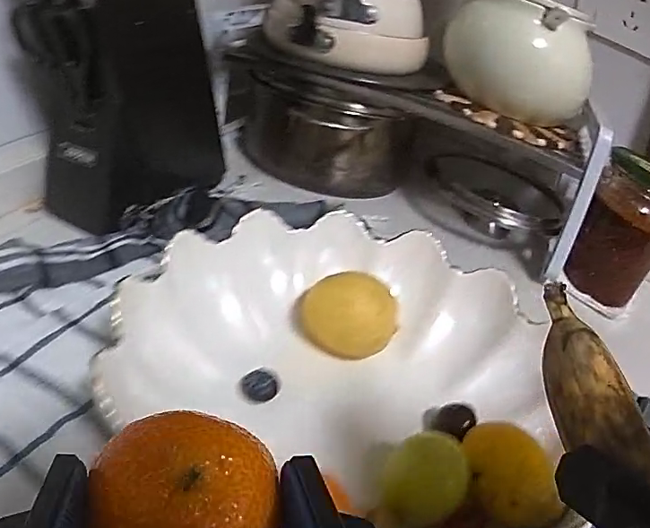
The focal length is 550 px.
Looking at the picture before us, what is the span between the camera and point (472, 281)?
0.385 metres

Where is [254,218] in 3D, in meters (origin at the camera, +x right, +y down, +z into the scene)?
(-0.047, -0.031, 0.373)

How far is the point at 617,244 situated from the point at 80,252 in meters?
0.490

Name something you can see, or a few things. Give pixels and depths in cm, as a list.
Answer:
- black knife block [136, 98]: 39.6 cm
- white scalloped bowl [459, 295]: 38.7 cm
- green fruit [425, 479]: 25.2 cm
- blueberry [259, 385]: 31.3 cm
- yellow-orange fruit [513, 474]: 25.7 cm
- cream kettle [517, 57]: 47.7 cm

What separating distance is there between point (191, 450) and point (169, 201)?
37.8cm

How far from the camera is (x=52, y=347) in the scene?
323mm

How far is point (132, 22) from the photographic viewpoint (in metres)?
0.357

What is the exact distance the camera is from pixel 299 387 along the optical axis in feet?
1.103

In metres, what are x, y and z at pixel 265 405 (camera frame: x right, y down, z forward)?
(-0.034, 0.084, 0.319)

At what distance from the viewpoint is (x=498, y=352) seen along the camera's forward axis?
0.364 meters

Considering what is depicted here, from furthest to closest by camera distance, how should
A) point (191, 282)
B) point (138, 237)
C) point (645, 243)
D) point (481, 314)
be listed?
point (645, 243) → point (138, 237) → point (481, 314) → point (191, 282)

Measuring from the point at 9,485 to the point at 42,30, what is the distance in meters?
0.310

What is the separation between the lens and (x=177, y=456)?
10.3cm

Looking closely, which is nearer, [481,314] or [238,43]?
[481,314]

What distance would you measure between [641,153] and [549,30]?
0.221 m

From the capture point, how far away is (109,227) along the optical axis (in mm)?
428

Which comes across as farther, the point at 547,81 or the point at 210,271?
the point at 547,81

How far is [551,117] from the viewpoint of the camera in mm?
513
